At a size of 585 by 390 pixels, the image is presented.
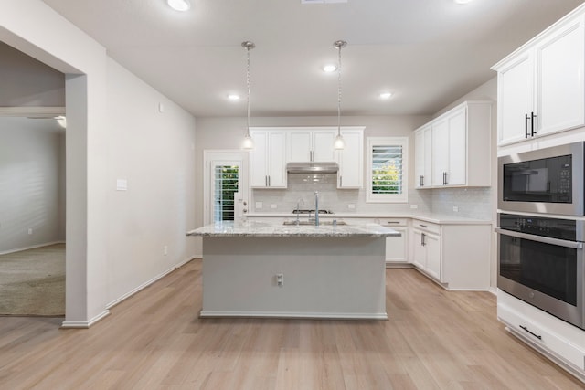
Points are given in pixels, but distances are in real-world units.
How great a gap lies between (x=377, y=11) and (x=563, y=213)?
6.62 ft

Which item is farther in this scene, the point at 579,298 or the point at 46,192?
the point at 46,192

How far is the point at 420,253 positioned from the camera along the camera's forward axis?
4512 mm

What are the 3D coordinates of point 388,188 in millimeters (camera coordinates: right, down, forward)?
(1816, -121, 5410)

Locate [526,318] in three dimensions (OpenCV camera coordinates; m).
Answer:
(1.91, 1.00, 2.34)

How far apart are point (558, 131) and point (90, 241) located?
13.1 feet

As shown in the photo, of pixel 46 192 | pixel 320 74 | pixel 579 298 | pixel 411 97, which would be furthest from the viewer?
pixel 46 192

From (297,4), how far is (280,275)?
94.2 inches

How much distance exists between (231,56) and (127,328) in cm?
289

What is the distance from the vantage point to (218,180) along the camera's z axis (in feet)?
18.3

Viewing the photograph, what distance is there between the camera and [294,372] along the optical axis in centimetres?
202

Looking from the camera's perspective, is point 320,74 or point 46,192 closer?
point 320,74

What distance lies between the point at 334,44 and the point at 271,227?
6.28 ft

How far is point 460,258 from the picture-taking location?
12.5ft

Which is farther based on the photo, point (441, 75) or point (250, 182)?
point (250, 182)

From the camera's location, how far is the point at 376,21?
2441 mm

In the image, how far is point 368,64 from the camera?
10.8ft

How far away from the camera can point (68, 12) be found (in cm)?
235

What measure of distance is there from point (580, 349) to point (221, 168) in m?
5.15

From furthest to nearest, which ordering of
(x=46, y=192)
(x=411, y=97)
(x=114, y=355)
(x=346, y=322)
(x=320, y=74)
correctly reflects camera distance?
(x=46, y=192)
(x=411, y=97)
(x=320, y=74)
(x=346, y=322)
(x=114, y=355)

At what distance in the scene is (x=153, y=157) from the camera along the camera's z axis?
13.3ft

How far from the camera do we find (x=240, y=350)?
231cm

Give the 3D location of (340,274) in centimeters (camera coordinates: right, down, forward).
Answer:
(48, 80, 289)
